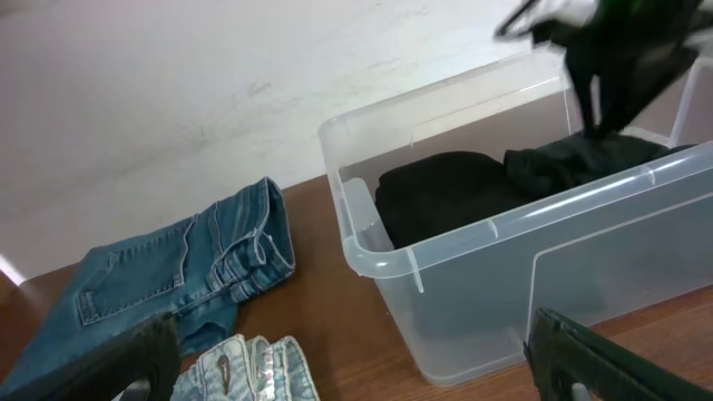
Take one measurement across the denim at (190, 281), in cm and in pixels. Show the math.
Physical span ≈ 30.9 cm
Edges: (23, 351), (289, 240)
Span in the image = √((289 - 23)² + (351 - 240)²) = 288 px
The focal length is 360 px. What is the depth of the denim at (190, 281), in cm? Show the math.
Distance from the camera = focal length × physical span / span in the image = 360 × 30.9 / 288 = 38.6 cm
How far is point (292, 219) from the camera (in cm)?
53.2
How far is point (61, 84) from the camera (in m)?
0.529
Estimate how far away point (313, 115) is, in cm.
59.0
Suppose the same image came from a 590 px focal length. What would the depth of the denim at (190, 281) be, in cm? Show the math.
Distance from the camera = focal length × physical span / span in the image = 590 × 30.9 / 288 = 63.3 cm
